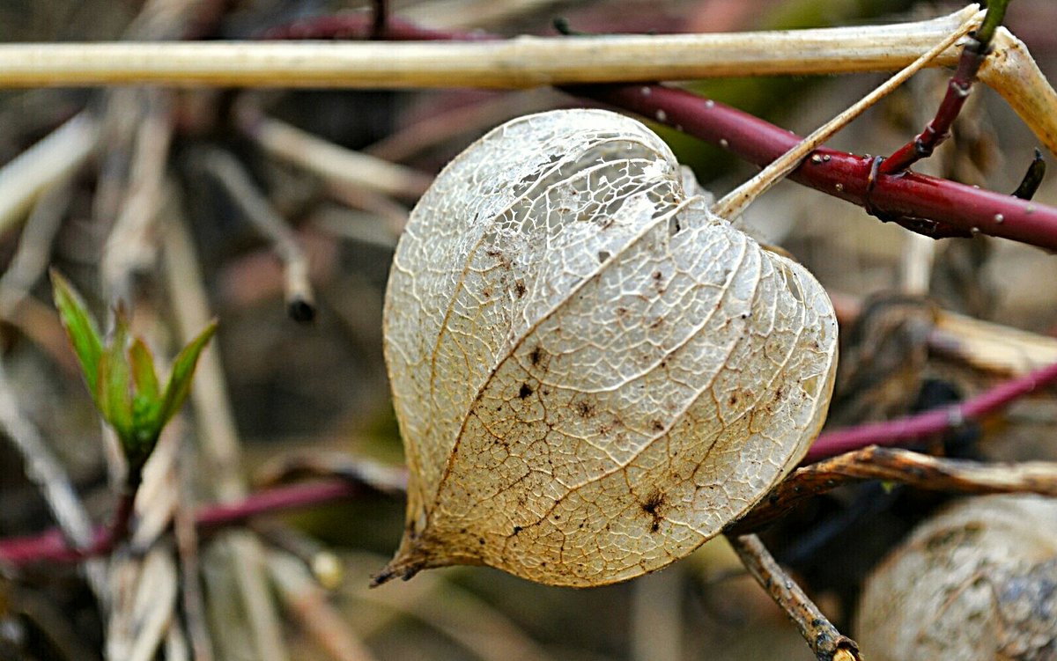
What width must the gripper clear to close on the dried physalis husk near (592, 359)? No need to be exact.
Something like 4 centimeters.

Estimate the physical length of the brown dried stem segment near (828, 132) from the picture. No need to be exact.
I'd guess 3 centimeters.

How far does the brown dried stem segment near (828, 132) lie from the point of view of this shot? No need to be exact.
About 13 centimeters.

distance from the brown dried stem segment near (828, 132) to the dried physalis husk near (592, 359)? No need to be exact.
They're about 3 centimeters apart.

